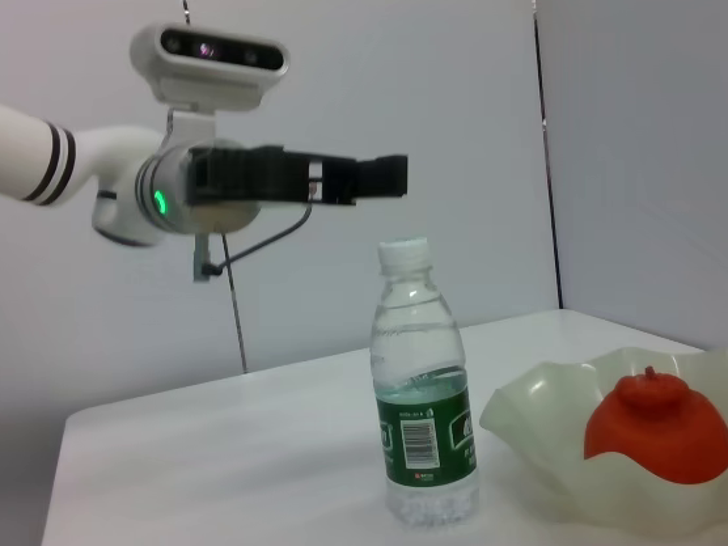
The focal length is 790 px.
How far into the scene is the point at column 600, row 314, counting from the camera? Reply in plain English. The distance between the lens and the point at column 600, row 314 is 93.8 cm.
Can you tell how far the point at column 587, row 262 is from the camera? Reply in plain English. The point at column 587, row 262 is at a depth of 94.4 cm.
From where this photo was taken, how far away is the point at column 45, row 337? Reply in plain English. The distance from the camera to the point at column 45, row 337 is 85.3 cm.
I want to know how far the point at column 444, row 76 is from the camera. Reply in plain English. The z-distance from the camera to the point at column 444, row 76 is 93.0 cm.
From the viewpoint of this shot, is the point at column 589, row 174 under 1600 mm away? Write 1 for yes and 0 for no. 1
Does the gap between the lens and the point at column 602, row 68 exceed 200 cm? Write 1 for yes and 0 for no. 0
